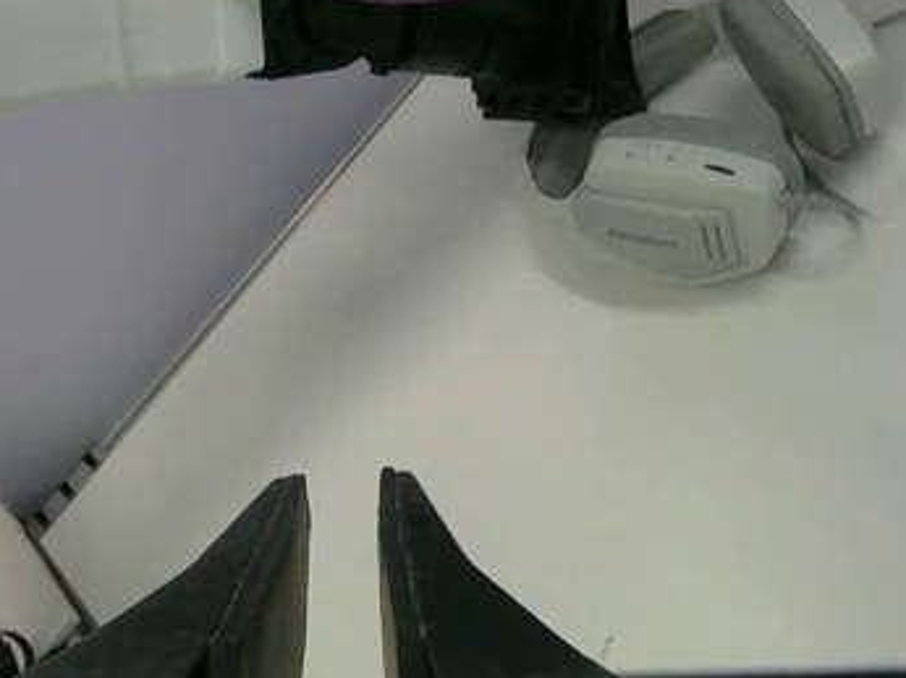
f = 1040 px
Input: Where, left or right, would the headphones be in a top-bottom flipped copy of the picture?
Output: right
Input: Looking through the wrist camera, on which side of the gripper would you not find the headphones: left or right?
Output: left
